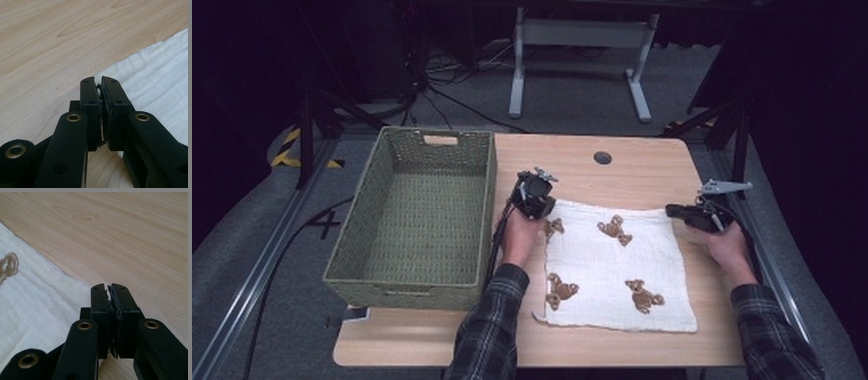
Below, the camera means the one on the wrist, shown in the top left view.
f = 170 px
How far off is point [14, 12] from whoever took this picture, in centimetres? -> Around 18.5cm
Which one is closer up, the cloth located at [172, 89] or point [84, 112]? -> Point [84, 112]
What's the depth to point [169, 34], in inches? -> Around 7.5in
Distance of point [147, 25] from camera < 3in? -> Nope
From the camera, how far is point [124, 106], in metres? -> Around 0.084m
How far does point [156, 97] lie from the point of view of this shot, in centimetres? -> Around 15.4cm
